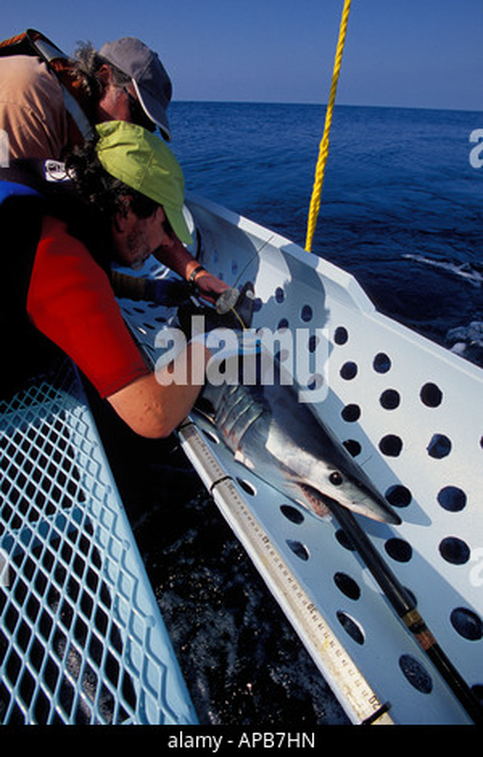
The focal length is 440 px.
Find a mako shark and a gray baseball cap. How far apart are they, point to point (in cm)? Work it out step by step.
Mako shark: at (285, 438), depth ≈ 84.5 cm
Gray baseball cap: at (144, 78), depth ≈ 111.2 cm
Gap in the image plane ≈ 93.3 cm
Depth gap = 111.2 - 84.5 = 26.7 cm
Total distance = √(gap in the image plane² + depth gap²) = √(93.3² + 26.7²) = 97.0 cm
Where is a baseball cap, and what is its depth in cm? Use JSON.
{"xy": [145, 168], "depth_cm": 73.2}
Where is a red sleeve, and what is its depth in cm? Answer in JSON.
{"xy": [81, 311], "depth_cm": 62.5}
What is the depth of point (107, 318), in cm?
63.8
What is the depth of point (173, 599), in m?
0.799
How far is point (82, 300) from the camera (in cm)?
62.6
